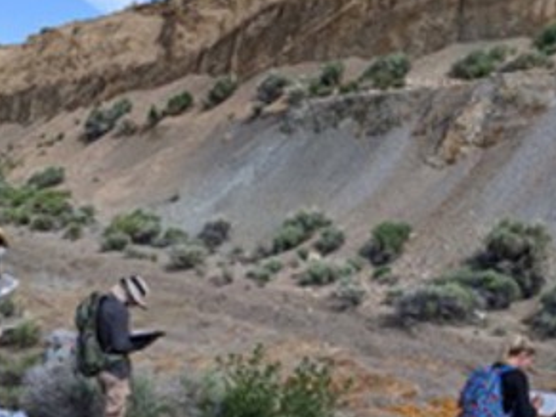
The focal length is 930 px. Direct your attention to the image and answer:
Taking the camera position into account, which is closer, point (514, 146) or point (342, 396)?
point (342, 396)

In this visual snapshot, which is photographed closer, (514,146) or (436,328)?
(436,328)

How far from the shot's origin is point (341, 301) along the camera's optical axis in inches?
723

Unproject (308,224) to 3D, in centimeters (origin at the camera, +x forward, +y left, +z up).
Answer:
(2373, -76, -41)

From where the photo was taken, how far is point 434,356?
1450cm

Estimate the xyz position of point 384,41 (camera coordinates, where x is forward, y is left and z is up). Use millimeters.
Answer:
(33597, -3789, 5954)

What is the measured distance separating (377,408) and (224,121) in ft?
81.1

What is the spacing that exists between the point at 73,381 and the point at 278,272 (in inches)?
525

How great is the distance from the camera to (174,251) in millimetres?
22479

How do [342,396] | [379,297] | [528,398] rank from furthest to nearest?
[379,297] → [342,396] → [528,398]

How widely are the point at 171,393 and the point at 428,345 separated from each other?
7321mm

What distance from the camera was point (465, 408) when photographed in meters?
6.53

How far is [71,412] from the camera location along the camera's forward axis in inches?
317

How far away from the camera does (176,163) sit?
111ft

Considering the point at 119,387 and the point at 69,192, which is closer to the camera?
the point at 119,387

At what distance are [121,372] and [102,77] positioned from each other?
42.9 m

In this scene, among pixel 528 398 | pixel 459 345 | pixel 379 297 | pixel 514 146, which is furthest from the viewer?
pixel 514 146

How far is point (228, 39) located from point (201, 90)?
2752 mm

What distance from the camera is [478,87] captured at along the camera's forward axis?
25.3 m

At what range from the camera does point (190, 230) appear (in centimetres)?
2705

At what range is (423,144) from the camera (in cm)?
2523

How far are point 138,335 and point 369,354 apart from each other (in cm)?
777

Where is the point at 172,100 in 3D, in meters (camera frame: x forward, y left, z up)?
(39.84, 4.51, 4.63)
